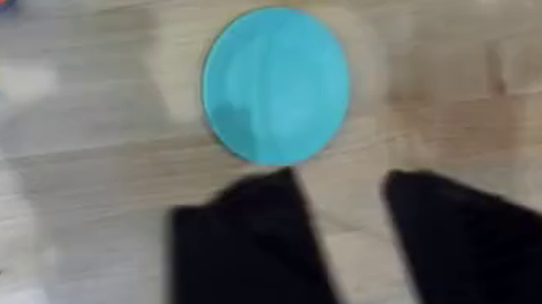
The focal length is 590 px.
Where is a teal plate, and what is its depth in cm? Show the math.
Position in the image: (278, 62)
Edge pixels: (203, 86), (348, 86)
Size in pixels = 348 - 203 = 145 px
True size ≈ 11.2 cm
Distance = focal length · true size / size in pixels = 590 · 11.2 / 145 = 45.6 cm
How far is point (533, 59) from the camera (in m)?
0.50
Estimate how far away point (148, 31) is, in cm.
41.4
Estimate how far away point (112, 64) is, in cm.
40.9
